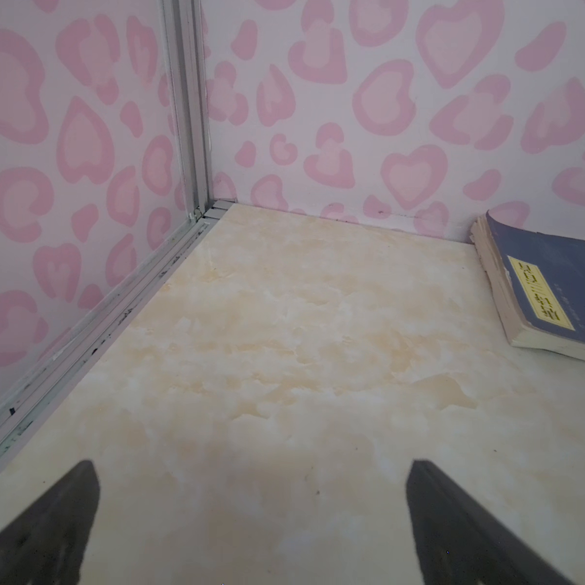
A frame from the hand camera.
Q: Compute the lateral displacement of the dark-blue booklet from the center of the fingertips.
A: right by 28.6 cm
Q: Still short of the dark-blue booklet after the jaws advance 40 cm straight ahead?
A: no
